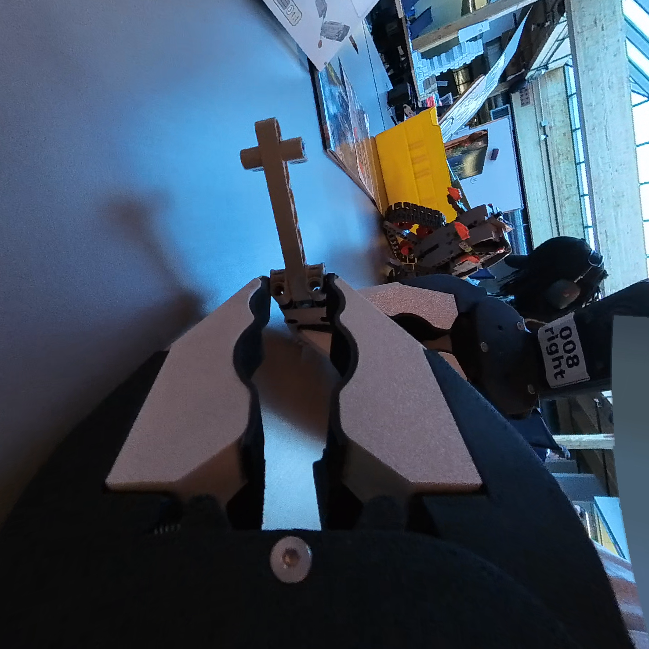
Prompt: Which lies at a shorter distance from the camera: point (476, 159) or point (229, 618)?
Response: point (229, 618)

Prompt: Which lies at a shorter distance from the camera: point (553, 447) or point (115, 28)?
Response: point (115, 28)

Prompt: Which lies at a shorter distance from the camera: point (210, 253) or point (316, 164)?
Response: point (210, 253)

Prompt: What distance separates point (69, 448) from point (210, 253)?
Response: roughly 9.2 cm

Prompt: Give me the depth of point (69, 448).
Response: roughly 6.7 cm

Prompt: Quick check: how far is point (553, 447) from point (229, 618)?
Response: roughly 152.7 cm

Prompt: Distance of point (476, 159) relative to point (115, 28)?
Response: roughly 147.3 cm

